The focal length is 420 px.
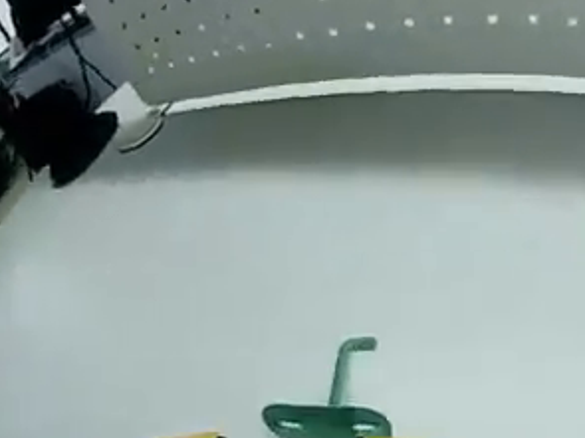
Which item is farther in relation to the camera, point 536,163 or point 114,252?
point 114,252

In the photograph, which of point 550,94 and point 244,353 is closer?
point 244,353

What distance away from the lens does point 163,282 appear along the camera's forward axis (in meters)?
0.227

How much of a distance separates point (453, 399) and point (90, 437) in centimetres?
16.8

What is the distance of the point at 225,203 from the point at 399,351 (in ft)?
0.478

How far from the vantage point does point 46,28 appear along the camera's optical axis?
228.0cm

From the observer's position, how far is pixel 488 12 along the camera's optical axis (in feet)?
0.678

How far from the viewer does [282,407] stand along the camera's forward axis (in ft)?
0.432

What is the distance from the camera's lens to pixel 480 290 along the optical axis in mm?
156

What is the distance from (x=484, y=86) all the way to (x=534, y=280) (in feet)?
0.493

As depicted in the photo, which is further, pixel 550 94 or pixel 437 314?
pixel 550 94

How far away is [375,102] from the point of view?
0.903 feet

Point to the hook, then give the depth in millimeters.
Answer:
(326, 411), 127 millimeters

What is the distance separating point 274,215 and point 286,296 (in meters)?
0.056

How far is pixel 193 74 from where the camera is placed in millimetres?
339

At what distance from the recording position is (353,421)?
124 mm

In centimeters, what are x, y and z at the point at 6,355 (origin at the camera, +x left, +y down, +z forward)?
(20.3, 9.5, 23.6)

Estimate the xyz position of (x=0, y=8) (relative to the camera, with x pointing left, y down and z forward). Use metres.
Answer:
(3.593, -2.689, 3.806)
